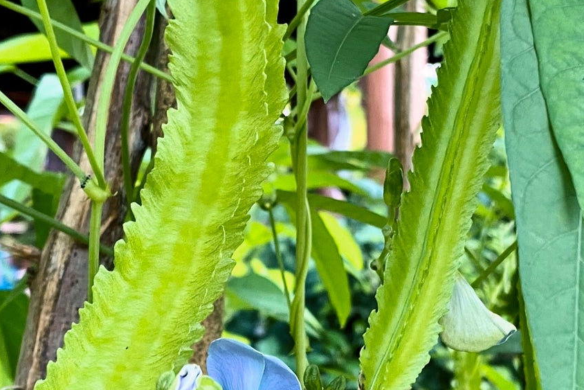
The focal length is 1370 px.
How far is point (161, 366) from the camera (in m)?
0.335
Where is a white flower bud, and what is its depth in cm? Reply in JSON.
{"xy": [471, 321], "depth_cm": 36.5}
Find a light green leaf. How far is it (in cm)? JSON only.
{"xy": [557, 231], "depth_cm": 28.8}
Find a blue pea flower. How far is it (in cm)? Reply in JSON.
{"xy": [256, 386], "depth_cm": 35.7}
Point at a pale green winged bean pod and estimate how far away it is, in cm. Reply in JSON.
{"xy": [140, 274], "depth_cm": 33.2}
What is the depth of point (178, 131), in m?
0.331
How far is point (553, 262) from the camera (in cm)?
28.6
